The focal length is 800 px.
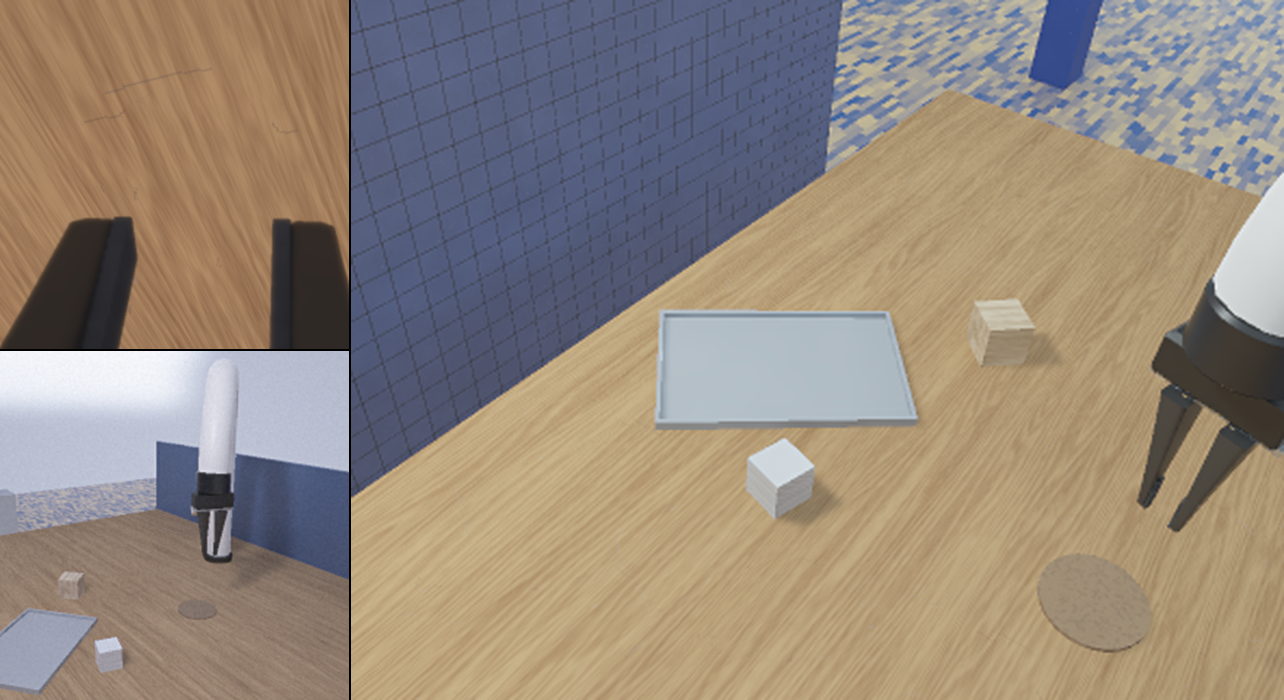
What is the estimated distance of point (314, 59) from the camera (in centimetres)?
24.9

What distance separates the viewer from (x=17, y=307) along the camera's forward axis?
1.127 ft

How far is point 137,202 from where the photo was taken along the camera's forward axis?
0.978 feet

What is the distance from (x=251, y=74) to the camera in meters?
0.256

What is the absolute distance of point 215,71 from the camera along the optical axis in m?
0.257
